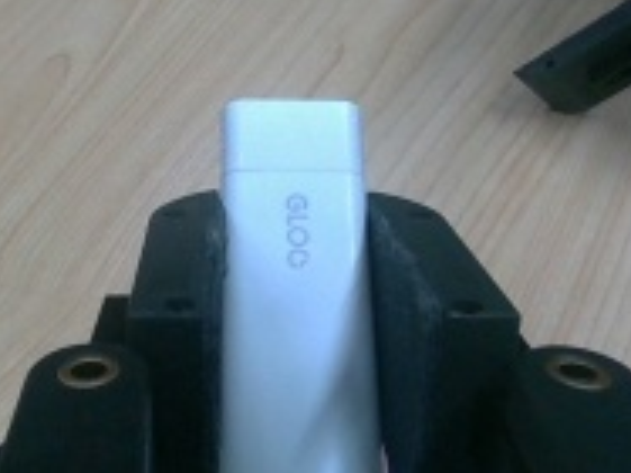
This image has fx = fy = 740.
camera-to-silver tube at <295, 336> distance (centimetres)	8.9
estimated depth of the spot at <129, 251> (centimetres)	22.0
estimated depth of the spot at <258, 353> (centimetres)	8.7
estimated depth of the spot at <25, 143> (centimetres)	24.6
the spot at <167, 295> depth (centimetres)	7.6
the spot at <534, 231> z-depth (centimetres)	22.0
